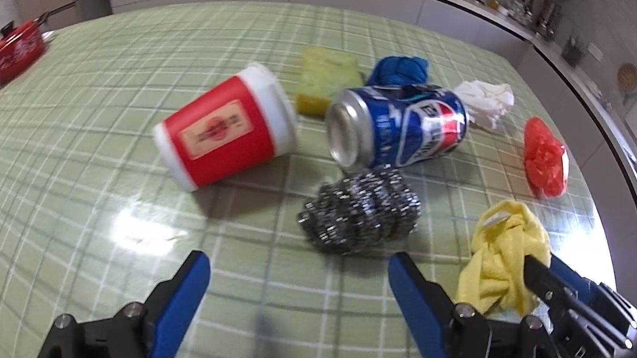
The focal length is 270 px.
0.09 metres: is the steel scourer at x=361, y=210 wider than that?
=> no
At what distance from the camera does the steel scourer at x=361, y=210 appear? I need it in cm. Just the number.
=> 14
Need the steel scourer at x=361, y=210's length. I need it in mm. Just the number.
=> 67
